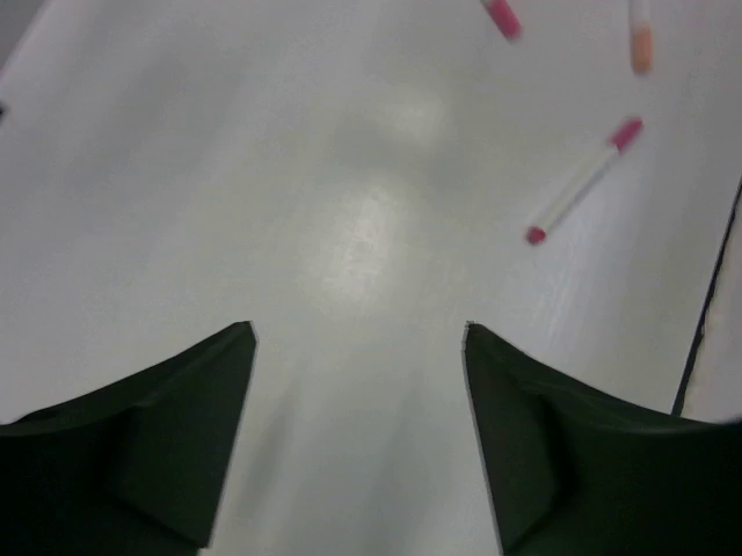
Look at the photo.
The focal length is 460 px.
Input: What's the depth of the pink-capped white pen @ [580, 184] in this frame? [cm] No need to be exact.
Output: 33 centimetres
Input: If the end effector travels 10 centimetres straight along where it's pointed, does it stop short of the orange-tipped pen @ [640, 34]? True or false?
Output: true
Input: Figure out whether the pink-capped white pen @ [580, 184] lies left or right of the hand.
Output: right
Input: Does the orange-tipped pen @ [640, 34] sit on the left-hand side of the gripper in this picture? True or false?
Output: false
